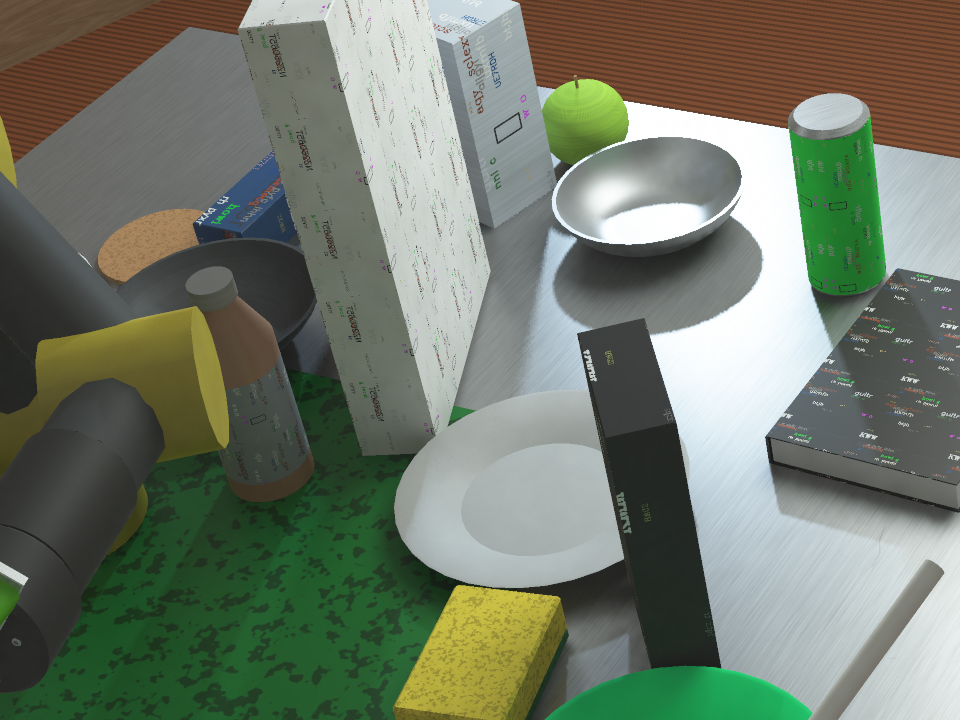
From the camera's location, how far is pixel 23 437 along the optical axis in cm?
137.7

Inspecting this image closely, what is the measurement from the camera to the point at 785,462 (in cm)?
137.9

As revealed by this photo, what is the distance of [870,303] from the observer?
1458 millimetres

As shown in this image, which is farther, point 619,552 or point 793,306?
point 793,306

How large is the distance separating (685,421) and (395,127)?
0.873ft

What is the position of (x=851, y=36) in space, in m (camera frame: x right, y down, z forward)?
(0.591, -0.515, 3.531)

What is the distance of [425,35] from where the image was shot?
4.820 ft

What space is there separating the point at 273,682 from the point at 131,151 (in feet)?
2.23

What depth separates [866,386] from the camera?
139.1 cm

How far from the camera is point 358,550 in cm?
139.1

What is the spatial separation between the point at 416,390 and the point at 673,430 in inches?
12.50

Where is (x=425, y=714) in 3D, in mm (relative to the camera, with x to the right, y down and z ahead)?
(-30, 195, 1222)

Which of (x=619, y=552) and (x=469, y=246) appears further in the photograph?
(x=469, y=246)

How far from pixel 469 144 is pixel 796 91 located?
6.223 feet

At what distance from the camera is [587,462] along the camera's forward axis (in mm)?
1410

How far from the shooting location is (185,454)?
1.19 meters

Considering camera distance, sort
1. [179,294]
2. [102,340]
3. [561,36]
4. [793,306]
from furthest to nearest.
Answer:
1. [561,36]
2. [179,294]
3. [793,306]
4. [102,340]

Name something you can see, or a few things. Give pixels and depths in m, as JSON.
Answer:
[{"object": "box", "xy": [375, 201], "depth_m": 1.340}, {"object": "bottle", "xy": [253, 394], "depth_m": 1.398}]
